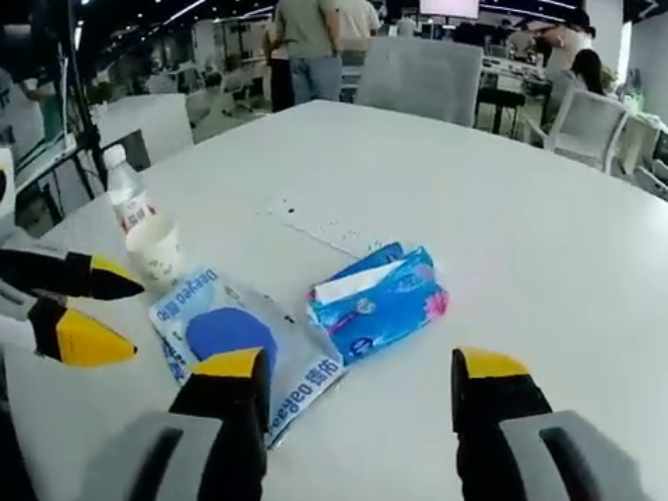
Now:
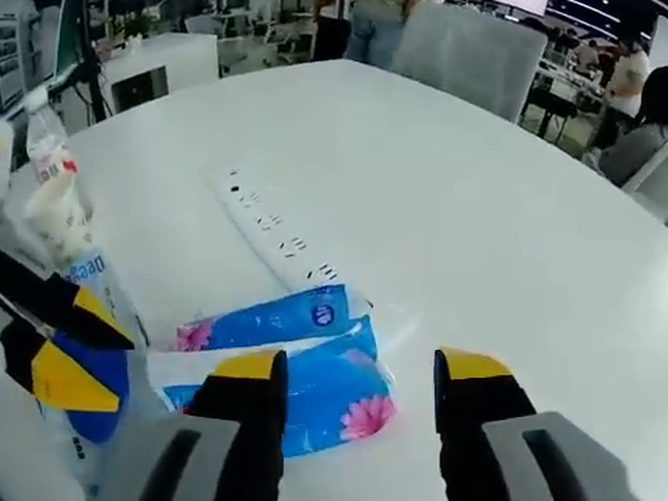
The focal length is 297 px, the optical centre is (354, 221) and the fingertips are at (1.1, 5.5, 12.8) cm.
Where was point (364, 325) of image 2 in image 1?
[421, 250]
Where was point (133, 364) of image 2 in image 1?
[277, 326]
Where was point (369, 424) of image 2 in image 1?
[438, 308]
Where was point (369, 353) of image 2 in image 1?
[429, 263]
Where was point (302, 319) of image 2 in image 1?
[381, 261]
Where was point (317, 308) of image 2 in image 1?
[387, 255]
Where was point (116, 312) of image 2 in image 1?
[244, 300]
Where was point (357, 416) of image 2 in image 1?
[429, 305]
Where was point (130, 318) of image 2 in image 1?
[260, 299]
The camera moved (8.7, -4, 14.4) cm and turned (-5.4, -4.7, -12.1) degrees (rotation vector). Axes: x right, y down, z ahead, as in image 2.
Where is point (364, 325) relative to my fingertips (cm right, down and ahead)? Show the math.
In image 1: (421, 250)
Lens distortion: small
Without the rotation = (421, 250) rotated by (5.4, 4.7, 12.1) degrees = (442, 239)
Shift in y = 239 - 325 = -86 px
Pixels from centre = 239 - 221 = 18 px
Depth = (focal length * move down - pixels from centre * move ahead) / shift = (297 * (-4) - 18 * 14.4) / (-86) = (-1188 - 259.2) / (-86) = -1447.2 / (-86) = 16.8 cm
Right of the camera ≈ 0.6 cm
Down from the camera ≈ 6.2 cm
From the fingertips = (right, down, depth) - fingertips = (0.6, 6.2, 16.8) - (1.1, 5.5, 12.8) = (-0.5, 0.7, 4.0) cm
Between the fingers? no
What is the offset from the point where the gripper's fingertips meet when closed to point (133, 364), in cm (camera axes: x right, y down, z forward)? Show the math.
In image 1: (277, 326)
Lens distortion: too large to triangulate
Depth ≈ 15.1 cm
Right of the camera ≈ -16.0 cm
Down from the camera ≈ 10.4 cm
From the fingertips = (right, down, depth) - fingertips = (-16.0, 10.4, 15.1) - (1.1, 5.5, 12.8) = (-17.1, 4.9, 2.3) cm
Between the fingers? no
